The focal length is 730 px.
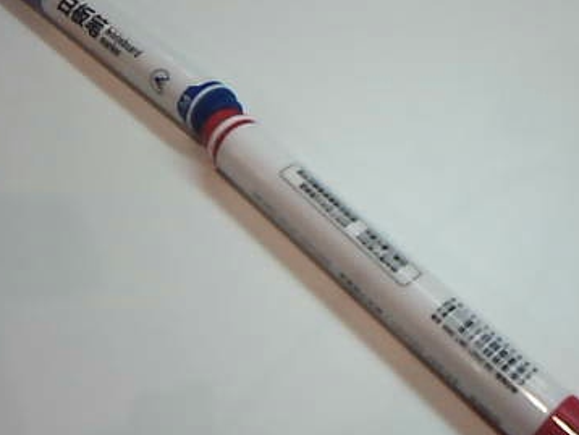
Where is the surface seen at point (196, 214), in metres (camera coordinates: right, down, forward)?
(-0.024, -0.001, 0.193)

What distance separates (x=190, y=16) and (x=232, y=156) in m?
0.08

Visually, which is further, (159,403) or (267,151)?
(267,151)

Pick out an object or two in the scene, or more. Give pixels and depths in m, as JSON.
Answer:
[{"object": "blue marker", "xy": [92, 21], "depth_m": 0.225}]

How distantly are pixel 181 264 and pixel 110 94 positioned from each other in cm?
6.7

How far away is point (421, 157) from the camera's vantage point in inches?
7.85

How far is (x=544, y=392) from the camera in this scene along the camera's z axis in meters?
0.14

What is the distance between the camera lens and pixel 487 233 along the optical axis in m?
0.18

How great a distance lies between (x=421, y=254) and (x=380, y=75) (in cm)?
6.7

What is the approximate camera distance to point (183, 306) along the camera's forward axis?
177 mm

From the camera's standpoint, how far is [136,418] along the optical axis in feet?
0.53

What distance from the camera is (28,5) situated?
0.828 feet

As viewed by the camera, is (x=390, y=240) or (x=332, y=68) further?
(x=332, y=68)

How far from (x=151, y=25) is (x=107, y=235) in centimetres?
8.3

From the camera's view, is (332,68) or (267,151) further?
(332,68)

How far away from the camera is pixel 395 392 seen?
15.9 cm

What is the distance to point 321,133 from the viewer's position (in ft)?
0.68

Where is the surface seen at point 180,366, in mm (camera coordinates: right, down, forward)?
(-24, 33, 168)
